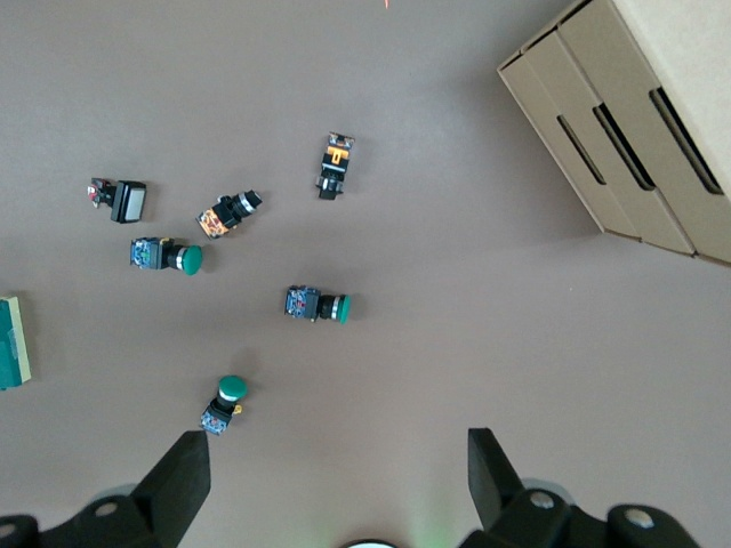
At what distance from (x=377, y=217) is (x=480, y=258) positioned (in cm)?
14.2

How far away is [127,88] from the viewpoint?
520 mm

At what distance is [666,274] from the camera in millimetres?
567

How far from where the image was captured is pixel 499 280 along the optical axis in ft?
1.875

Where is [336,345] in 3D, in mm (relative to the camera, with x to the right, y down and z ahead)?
(-43, 94, 596)

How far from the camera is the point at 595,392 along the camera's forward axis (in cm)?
60.8

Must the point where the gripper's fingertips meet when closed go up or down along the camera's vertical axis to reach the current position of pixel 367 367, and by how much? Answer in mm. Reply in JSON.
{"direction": "down", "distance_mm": 65}

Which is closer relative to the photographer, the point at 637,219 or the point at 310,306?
the point at 637,219

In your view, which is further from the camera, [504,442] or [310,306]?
[504,442]

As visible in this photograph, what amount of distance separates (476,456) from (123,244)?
1.839ft

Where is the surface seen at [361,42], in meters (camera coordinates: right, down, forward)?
(-0.008, -0.268, 0.506)

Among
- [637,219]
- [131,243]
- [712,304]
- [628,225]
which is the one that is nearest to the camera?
[637,219]

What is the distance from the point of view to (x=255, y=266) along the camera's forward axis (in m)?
0.571

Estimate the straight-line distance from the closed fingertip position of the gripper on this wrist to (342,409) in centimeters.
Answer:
47.4

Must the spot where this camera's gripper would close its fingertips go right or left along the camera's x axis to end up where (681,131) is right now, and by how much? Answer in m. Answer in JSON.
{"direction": "right", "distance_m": 0.223}

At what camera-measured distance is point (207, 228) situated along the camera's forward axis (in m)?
0.532

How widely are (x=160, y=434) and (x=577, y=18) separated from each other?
0.688 metres

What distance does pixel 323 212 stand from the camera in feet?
1.814

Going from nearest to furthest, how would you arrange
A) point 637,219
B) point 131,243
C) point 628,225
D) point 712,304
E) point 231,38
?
point 637,219 → point 628,225 → point 231,38 → point 131,243 → point 712,304

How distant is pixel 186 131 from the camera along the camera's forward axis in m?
0.531

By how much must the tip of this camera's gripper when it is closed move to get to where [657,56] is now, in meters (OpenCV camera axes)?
(0.194, -0.199, 0.114)

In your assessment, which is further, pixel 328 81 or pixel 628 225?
pixel 328 81

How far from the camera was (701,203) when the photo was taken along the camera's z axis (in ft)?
1.093

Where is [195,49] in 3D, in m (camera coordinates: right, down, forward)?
(-0.200, -0.263, 0.509)

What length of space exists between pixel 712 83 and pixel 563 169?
0.251 meters

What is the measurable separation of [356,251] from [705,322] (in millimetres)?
472

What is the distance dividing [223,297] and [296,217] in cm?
14.5
